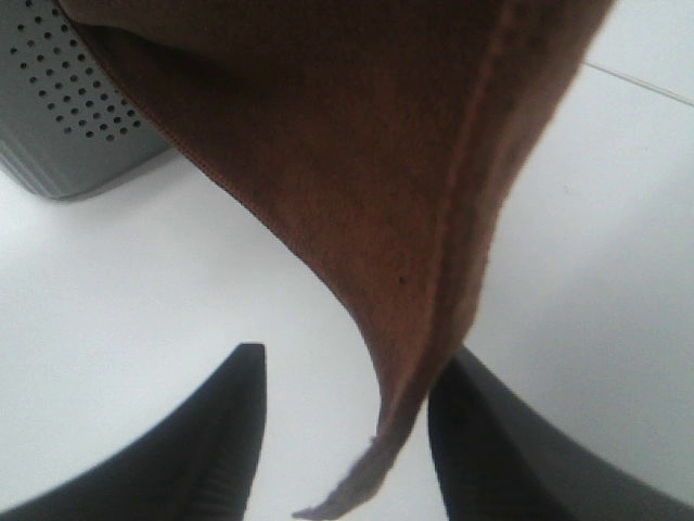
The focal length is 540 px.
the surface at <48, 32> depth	11.1 inches
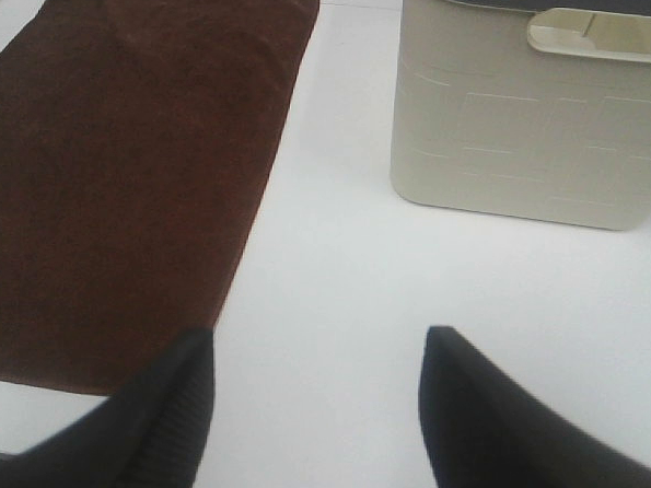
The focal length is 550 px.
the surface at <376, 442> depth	14.2 inches
